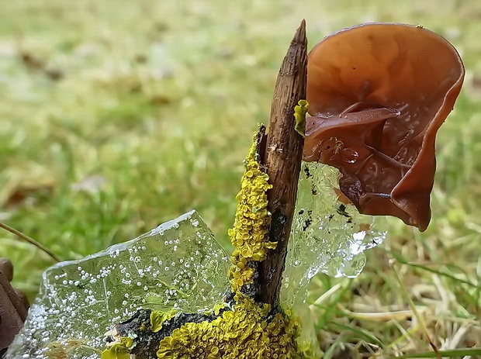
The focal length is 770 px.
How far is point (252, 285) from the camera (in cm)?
21.9
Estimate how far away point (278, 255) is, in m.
0.217
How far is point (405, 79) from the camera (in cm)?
22.4
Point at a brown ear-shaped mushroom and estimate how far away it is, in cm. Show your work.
Location: (381, 113)
Edge pixels: (381, 23), (382, 214)
Span in the image = √((382 − 381)² + (214 − 23)²) = 191 px
Physical span ≈ 5.5 cm
Distance from the camera = focal length × physical span ÷ span in the image = 770 × 5.5 ÷ 191 = 22.2 cm
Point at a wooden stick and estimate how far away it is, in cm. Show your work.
Location: (284, 162)
Edge pixels: (270, 302), (302, 20)
Span in the image = √((302 − 270)² + (302 − 20)²) = 284 px
Physical span ≈ 7.7 cm
Distance from the camera = focal length × physical span ÷ span in the image = 770 × 7.7 ÷ 284 = 20.9 cm
